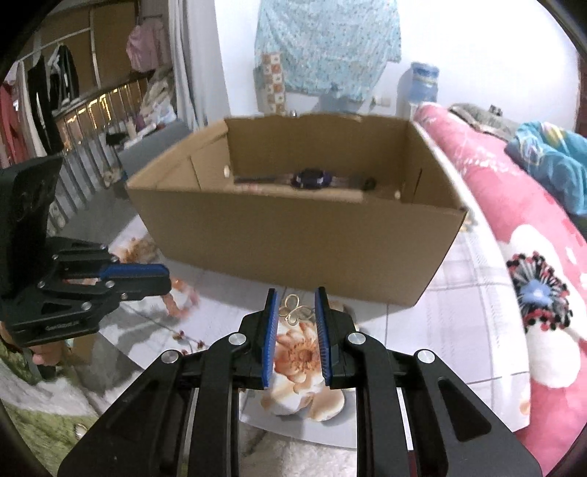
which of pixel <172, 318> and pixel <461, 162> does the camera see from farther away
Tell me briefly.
Pixel <461, 162>, it's more distant.
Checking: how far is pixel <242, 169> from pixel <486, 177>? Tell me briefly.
Estimated: 43.1 centimeters.
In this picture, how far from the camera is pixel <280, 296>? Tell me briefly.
It's 18.9 centimeters away.
